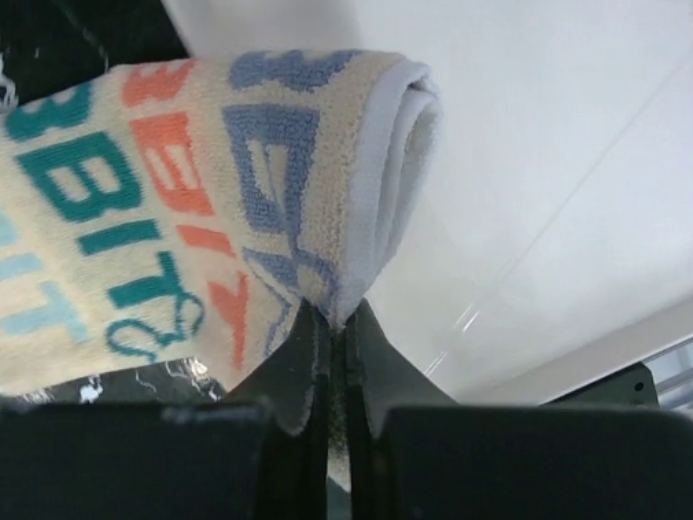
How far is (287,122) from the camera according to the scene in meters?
0.12

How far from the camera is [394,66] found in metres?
0.11

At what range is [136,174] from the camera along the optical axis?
206 mm

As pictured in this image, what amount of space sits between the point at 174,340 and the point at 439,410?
0.767 feet

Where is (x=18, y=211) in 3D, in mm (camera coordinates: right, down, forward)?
(-138, -20, 224)

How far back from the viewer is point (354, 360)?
0.10 meters

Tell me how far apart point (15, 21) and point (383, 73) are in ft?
0.66

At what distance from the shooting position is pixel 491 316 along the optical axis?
281 mm

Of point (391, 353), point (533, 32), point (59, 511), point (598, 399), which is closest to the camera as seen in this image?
point (59, 511)

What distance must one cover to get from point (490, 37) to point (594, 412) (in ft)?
0.77

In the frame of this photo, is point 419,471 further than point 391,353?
No

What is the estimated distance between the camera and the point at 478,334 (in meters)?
0.28

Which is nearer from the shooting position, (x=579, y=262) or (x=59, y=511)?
(x=59, y=511)

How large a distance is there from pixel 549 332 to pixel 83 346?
238mm

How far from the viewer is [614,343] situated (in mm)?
297

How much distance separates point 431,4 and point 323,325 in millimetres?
171

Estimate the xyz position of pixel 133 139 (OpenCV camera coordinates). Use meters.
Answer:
(-0.079, -0.045, 0.197)

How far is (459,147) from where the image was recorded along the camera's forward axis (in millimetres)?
249

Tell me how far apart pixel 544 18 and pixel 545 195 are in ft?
0.27

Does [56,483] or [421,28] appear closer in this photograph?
[56,483]

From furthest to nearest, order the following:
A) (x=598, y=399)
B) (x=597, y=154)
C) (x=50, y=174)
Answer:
(x=598, y=399)
(x=597, y=154)
(x=50, y=174)

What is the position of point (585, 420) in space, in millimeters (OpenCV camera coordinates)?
(15, 10, 34)

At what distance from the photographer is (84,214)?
221 mm
